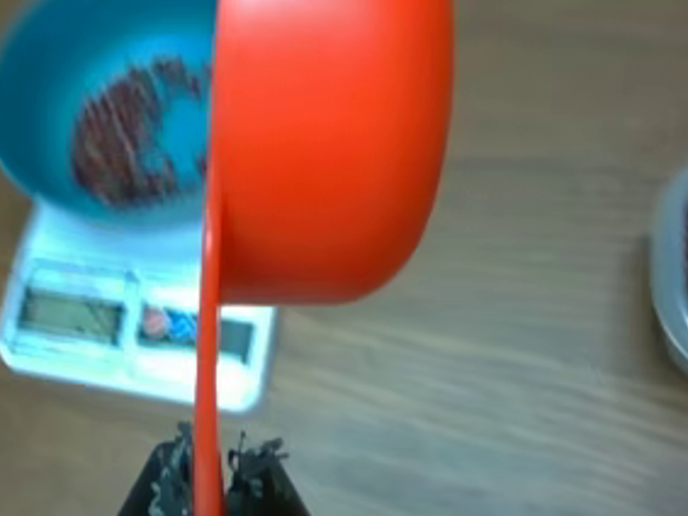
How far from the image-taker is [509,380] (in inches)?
16.88

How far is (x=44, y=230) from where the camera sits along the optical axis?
0.452 meters

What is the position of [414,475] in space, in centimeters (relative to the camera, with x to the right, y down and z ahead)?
(3.3, 10.8, 41.3)

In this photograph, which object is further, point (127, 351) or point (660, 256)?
point (127, 351)

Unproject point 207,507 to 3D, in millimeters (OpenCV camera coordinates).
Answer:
(-13, 24, 76)

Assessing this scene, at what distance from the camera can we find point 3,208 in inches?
19.08

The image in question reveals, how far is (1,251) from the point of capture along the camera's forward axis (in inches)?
18.64

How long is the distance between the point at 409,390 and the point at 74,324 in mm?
188

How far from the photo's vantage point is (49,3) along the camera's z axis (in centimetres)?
41.6

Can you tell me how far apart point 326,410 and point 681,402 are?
0.175m

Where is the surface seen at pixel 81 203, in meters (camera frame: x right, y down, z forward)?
(-0.145, -0.030, 0.421)

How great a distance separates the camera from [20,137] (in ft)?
1.343

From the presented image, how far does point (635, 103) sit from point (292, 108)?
43.7 cm

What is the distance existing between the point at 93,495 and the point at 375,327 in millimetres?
176

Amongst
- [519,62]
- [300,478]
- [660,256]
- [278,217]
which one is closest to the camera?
[278,217]

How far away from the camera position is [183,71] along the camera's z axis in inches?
18.13

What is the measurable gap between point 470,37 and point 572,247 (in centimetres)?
15.2

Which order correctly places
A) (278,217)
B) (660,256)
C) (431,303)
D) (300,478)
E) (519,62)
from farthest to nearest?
1. (519,62)
2. (431,303)
3. (300,478)
4. (660,256)
5. (278,217)

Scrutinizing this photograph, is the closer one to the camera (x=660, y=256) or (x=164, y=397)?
(x=660, y=256)

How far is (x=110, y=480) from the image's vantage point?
41.9 centimetres

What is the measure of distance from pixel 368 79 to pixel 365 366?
351 millimetres

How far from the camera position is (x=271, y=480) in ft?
0.275

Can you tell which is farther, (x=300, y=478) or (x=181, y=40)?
(x=181, y=40)
